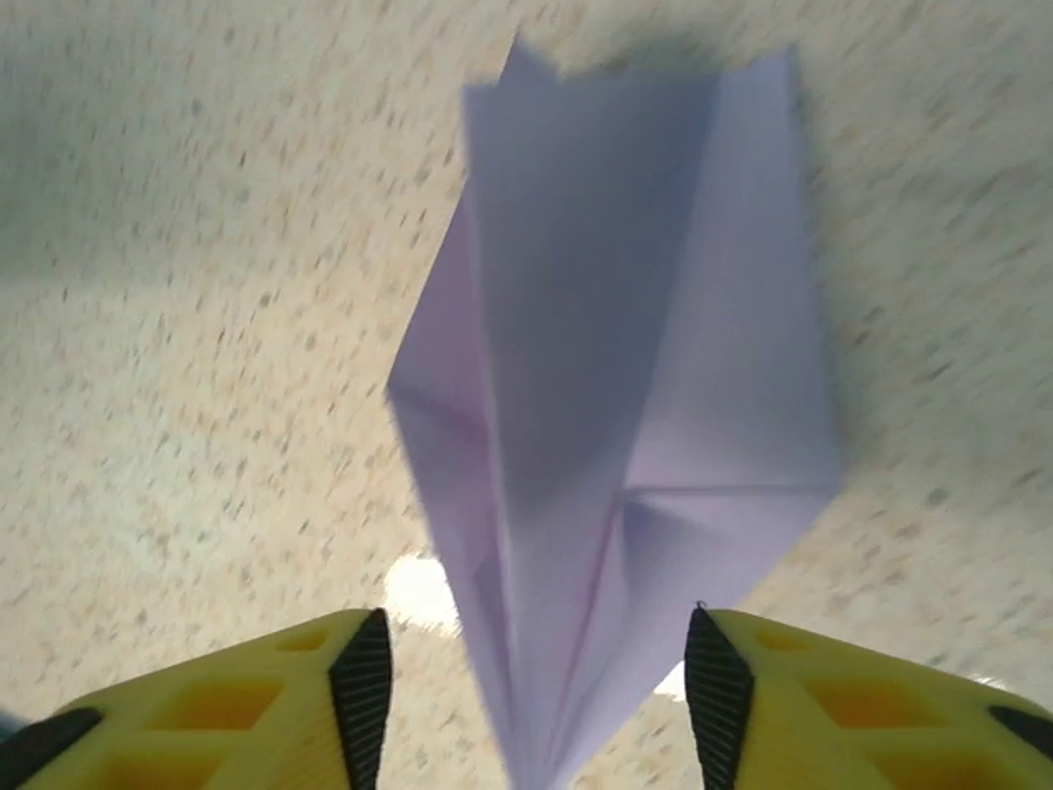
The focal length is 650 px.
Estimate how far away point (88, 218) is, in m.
0.25
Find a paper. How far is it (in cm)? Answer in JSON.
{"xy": [612, 402], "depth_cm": 16.9}
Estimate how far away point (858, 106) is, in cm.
14.8
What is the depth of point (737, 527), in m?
0.16
